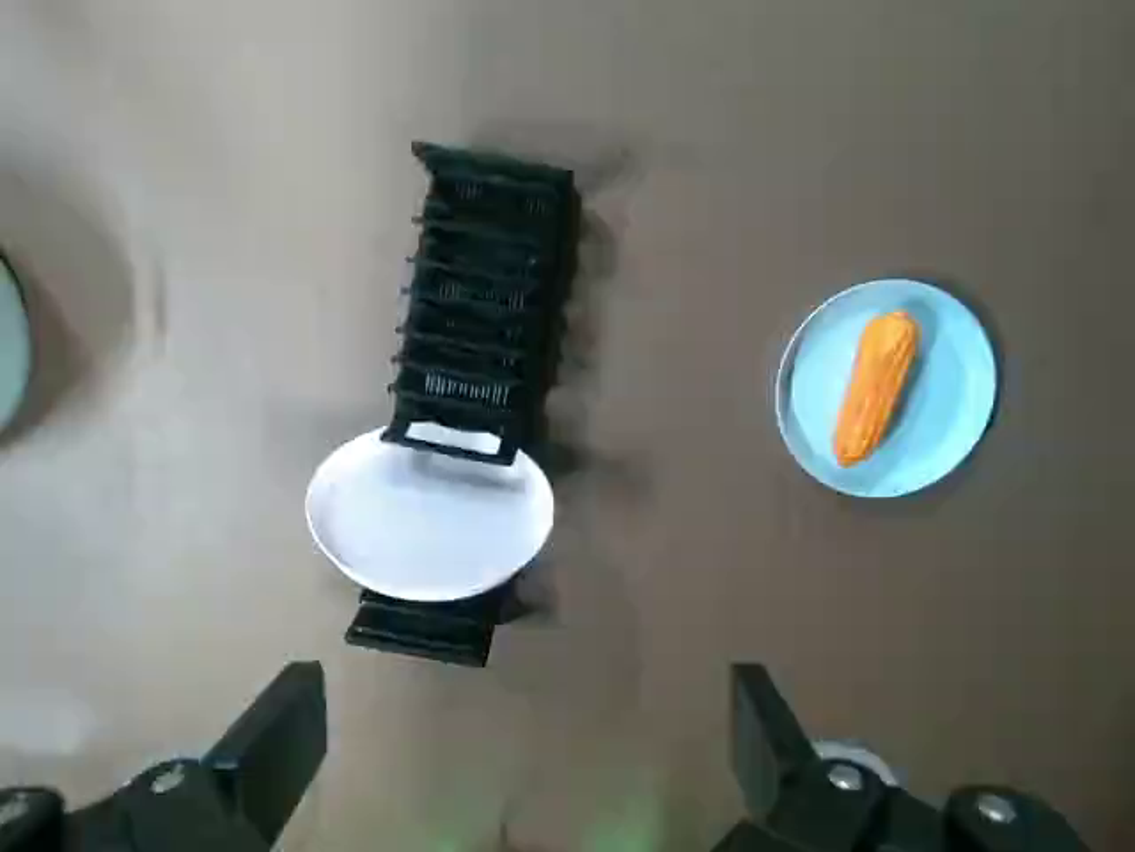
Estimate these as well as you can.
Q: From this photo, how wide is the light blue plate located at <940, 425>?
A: That'd be about 18.5 centimeters.
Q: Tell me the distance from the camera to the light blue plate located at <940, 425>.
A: It's about 59.8 centimeters away.
